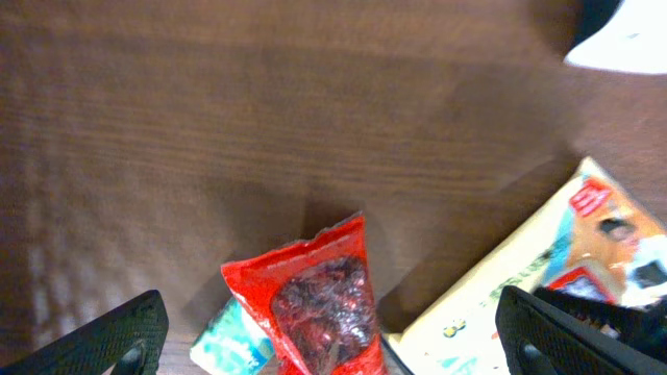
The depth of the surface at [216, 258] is 28 centimeters.
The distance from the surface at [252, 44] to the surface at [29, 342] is 32 centimeters.
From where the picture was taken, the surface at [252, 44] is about 26 centimeters away.
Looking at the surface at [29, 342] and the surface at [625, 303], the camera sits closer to the surface at [625, 303].
